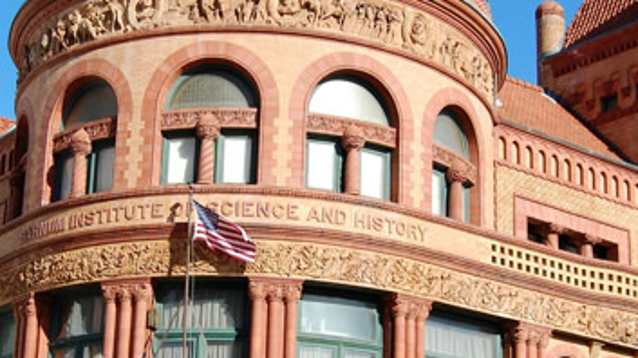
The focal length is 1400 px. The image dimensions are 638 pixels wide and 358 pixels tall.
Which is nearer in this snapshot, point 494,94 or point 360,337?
point 360,337

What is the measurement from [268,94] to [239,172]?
5.28ft

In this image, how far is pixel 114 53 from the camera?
28.2m

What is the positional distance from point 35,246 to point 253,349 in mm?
5260

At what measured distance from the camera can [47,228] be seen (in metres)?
27.4

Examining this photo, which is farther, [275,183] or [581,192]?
[581,192]

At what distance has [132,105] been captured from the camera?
2756 cm

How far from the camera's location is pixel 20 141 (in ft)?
102

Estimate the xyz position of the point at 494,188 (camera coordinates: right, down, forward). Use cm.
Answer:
(395, 22, 3167)

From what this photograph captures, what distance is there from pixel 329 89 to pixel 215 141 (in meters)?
2.55

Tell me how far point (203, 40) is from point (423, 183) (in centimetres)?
522

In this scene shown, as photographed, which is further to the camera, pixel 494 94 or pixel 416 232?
pixel 494 94

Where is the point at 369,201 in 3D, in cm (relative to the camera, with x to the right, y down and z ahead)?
(95, 42, 2633)

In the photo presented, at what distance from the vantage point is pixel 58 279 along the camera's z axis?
26800mm

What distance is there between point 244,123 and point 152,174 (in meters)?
2.04

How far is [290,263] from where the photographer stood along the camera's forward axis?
1006 inches

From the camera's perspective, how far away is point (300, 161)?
2675 centimetres

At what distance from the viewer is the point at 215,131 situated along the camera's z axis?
27.0 metres

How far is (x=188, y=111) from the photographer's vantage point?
89.5 feet

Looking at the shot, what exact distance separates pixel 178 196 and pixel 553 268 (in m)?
8.62

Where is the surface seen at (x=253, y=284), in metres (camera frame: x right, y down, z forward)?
(-1.19, 1.93, 25.42)
